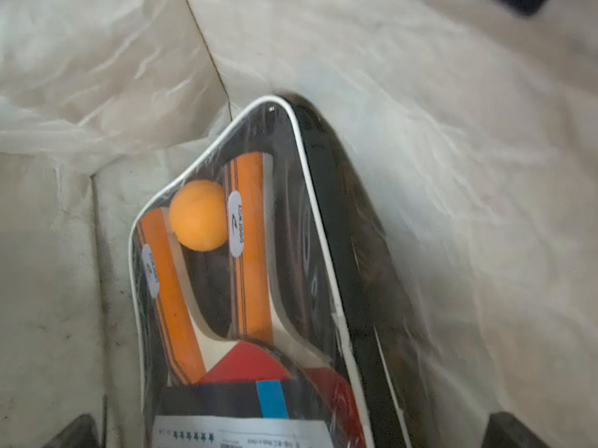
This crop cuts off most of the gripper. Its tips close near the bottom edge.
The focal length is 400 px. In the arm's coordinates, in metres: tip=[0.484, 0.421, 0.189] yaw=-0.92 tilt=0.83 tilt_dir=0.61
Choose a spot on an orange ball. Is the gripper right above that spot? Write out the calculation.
Orange ball: at (199, 225)
Where the gripper would land: (298, 420)
Offset right in the picture ≈ -0.047 m
Offset up in the picture ≈ 0.076 m
Picture right, in the arm's axes = (cos(yaw), sin(yaw)) = (cos(-0.92), sin(-0.92)) = (0.606, -0.796)
Picture up, in the arm's axes = (-sin(yaw), cos(yaw)) = (0.796, 0.606)
Move = offset right · picture right + offset up · picture up = -0.047 · (0.606, -0.796) + 0.076 · (0.796, 0.606) = (0.032, 0.083) m
Goal = tip + move = (0.484, 0.421) + (0.032, 0.083) = (0.516, 0.504) m
Distance to move = √(0.032² + 0.083²) = 0.089 m
Lined up (within 0.02 m)? 0.089 ≥ 0.02, so no
